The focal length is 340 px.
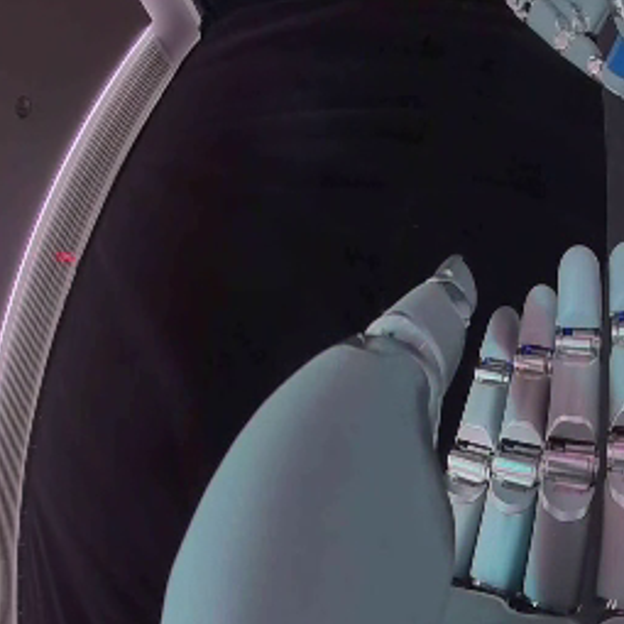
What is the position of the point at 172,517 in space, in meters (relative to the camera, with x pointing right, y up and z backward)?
(-0.334, -0.347, -0.678)

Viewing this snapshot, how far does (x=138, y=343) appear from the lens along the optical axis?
86.1 cm

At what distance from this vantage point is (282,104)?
0.870 metres

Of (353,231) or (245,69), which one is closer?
(353,231)

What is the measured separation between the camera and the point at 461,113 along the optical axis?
0.628 metres

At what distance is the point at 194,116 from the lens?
1.071m

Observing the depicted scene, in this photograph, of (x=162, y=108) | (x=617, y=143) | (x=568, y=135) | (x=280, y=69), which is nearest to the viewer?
(x=617, y=143)

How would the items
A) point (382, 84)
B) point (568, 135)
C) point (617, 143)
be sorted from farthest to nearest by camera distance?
point (382, 84) → point (568, 135) → point (617, 143)

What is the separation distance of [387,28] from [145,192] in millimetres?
828

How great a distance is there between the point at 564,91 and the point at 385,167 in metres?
0.430

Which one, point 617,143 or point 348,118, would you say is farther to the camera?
point 348,118

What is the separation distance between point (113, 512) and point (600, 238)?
3.989ft

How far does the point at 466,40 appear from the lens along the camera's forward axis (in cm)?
69.2

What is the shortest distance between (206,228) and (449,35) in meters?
0.717

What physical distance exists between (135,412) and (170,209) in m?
0.457

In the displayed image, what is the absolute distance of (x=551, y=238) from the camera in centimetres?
48.1

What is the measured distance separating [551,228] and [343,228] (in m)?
0.392

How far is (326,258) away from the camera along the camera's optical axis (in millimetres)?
659

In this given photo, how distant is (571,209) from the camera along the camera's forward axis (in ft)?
1.569

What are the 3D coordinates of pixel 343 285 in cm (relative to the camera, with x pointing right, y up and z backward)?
(5.8, 4.0, -62.5)

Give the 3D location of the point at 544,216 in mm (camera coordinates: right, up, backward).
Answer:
(401, 156, -497)

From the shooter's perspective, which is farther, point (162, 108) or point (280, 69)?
point (162, 108)

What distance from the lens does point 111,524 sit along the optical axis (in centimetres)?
76.2
